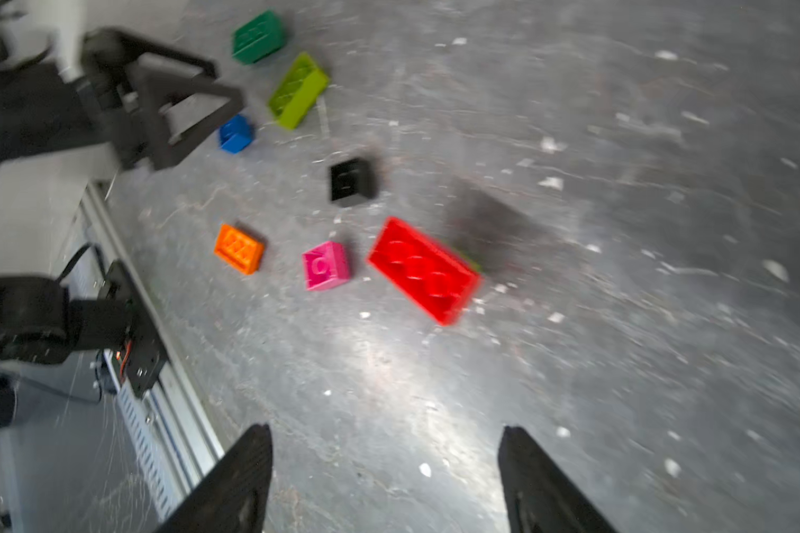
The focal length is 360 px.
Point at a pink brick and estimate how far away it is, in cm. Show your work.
Position in the image: (326, 267)
Edge pixels: (305, 269), (346, 261)
Size in the image = √((346 − 305)² + (269 − 261)²) = 42 px
Physical size ≈ 3.7 cm
Distance from the camera = focal length × physical size ÷ size in the image = 360 × 3.7 ÷ 42 = 31.7 cm
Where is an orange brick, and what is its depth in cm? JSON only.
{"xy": [237, 247], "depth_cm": 37.7}
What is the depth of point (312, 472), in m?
0.300
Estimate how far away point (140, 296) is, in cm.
48.4
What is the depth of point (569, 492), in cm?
6.9
